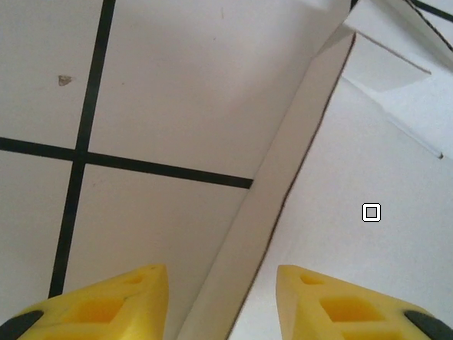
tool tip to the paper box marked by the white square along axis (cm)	4.4
